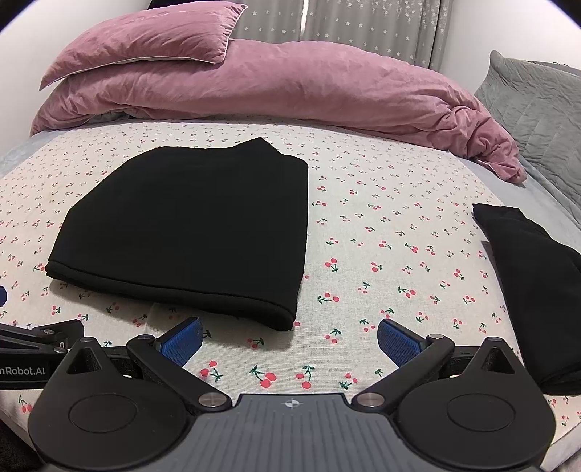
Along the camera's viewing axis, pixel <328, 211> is 12.8 inches out.
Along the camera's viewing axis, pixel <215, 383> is 6.1 inches out.
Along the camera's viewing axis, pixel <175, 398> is 2.0 inches out.
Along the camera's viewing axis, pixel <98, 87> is 19.6 inches out.
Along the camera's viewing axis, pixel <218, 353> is 6.8 inches out.
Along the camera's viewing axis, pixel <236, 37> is 65.9 inches out.
